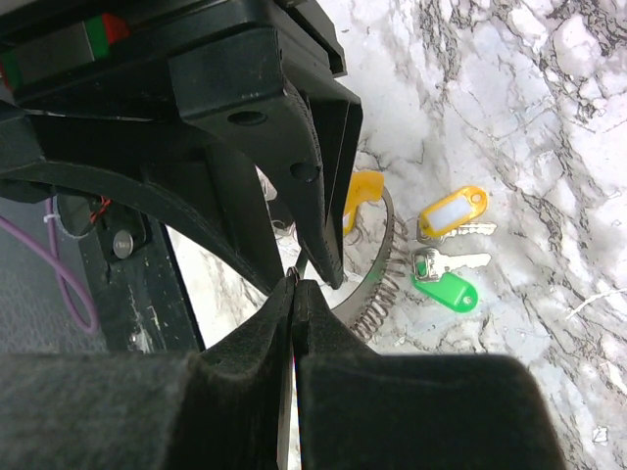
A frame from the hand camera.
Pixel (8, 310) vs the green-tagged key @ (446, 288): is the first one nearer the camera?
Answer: no
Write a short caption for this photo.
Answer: A black robot gripper hovers over a marble-patterned surface beside two tagged keys and a curved toothed object.
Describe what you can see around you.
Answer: My black gripper reaches over a white and grey marble-patterned surface. Near it are two keys, one with a yellow tag and one with a green tag, beside a curved silvery piece with a toothed edge and a yellow part. On the left, a purple cable hangs over a darker area.
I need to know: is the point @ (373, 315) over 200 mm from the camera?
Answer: yes
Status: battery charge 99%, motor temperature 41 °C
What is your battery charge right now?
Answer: My battery charge is 99%.
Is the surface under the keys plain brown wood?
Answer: No, the keys are lying on a white and grey marble-patterned surface.
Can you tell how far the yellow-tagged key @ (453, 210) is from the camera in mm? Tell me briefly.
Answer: 263 mm, roughly.
